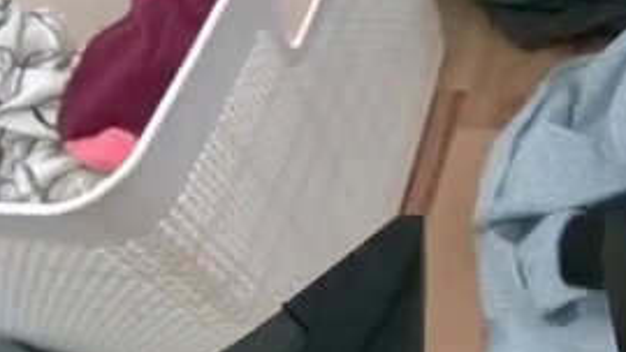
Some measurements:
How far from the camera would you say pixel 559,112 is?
~40.3 centimeters.
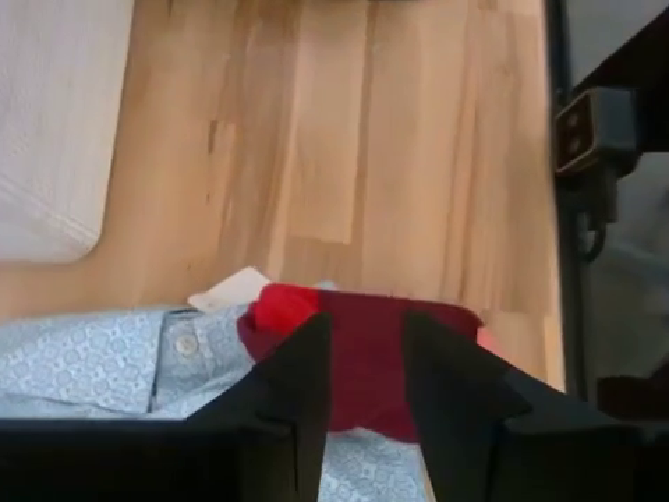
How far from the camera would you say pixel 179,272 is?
~29.0 centimeters.
